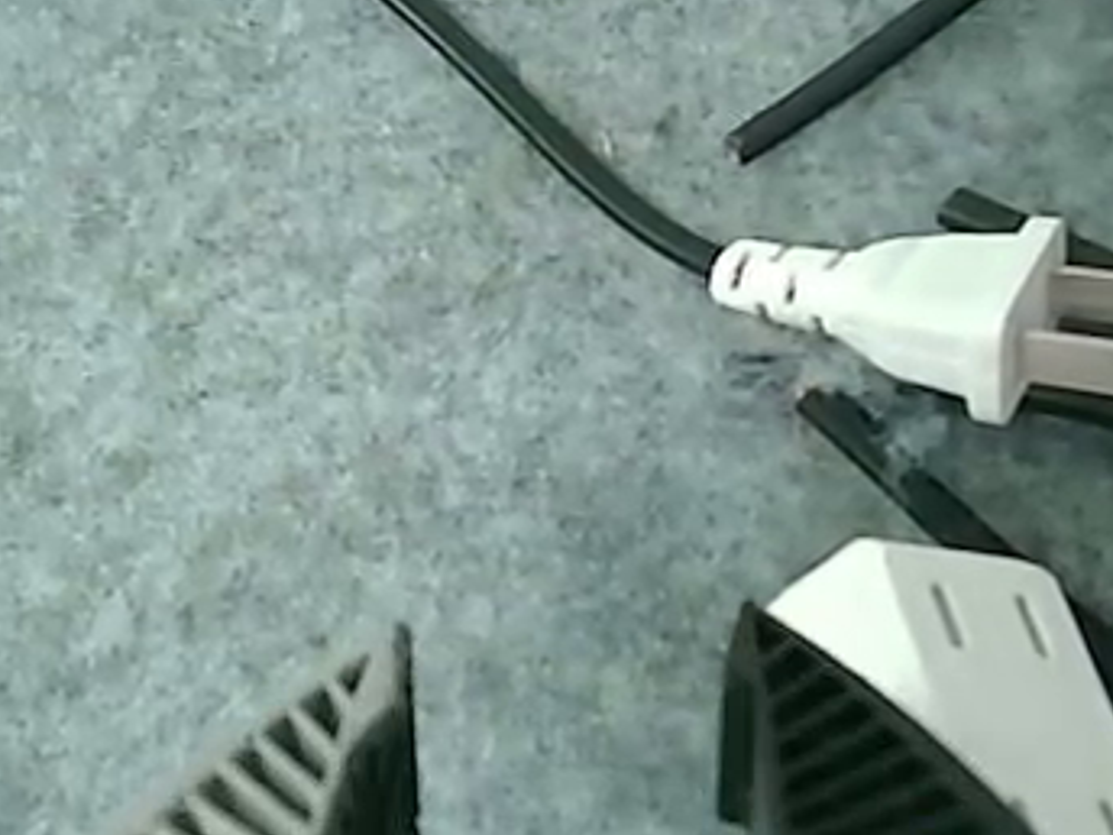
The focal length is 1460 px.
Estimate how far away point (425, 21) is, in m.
0.204
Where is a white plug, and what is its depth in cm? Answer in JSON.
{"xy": [956, 315], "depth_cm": 16.0}
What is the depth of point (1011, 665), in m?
0.141
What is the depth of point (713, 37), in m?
0.197
